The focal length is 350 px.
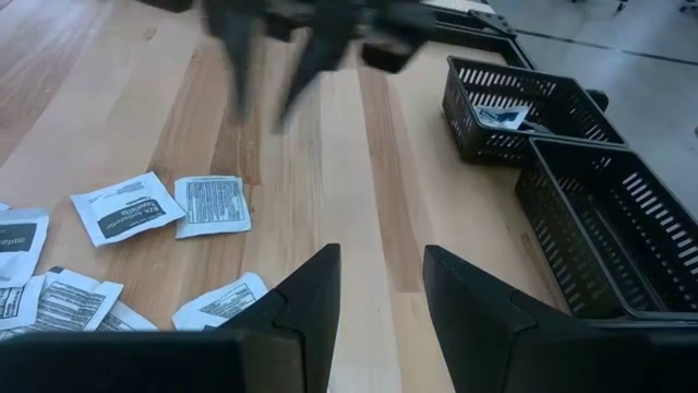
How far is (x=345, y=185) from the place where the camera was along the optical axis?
0.956 ft

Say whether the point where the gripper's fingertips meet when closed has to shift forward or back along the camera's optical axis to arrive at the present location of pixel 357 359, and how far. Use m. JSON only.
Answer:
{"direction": "forward", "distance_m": 0.097}

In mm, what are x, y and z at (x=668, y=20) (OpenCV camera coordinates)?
(3565, -1985, 3915)

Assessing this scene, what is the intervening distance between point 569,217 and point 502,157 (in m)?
0.103

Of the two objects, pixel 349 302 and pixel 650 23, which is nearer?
pixel 349 302

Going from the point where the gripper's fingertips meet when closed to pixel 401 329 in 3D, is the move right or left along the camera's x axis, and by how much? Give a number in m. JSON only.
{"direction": "right", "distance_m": 0.023}

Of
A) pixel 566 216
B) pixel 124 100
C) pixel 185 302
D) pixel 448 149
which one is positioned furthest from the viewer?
pixel 448 149

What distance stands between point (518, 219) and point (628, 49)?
4.068m

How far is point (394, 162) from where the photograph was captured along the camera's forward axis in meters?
0.322

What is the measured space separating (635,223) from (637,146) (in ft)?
8.528

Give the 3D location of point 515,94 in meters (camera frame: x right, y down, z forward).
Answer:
(0.186, -0.116, 0.392)

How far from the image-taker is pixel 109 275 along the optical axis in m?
0.206

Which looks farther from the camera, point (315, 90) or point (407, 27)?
point (315, 90)

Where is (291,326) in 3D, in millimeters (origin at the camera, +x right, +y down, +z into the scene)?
(-10, 22, 59)

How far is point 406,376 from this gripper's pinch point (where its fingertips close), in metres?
0.131

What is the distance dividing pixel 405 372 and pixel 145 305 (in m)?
0.156

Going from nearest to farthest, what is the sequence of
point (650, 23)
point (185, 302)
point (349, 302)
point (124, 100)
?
point (185, 302), point (349, 302), point (124, 100), point (650, 23)

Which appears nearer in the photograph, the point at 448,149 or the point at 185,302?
the point at 185,302

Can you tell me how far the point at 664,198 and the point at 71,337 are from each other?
1.249ft

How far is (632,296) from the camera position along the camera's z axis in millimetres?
273

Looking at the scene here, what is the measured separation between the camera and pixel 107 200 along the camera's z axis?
23.4cm

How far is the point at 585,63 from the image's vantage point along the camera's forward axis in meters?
2.893

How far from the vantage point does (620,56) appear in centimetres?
318.1

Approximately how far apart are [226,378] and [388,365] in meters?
0.193

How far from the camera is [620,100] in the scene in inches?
102.25

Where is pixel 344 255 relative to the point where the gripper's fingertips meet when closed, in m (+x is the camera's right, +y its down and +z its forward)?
(-0.014, 0.022, 0.139)

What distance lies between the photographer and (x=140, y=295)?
0.203m
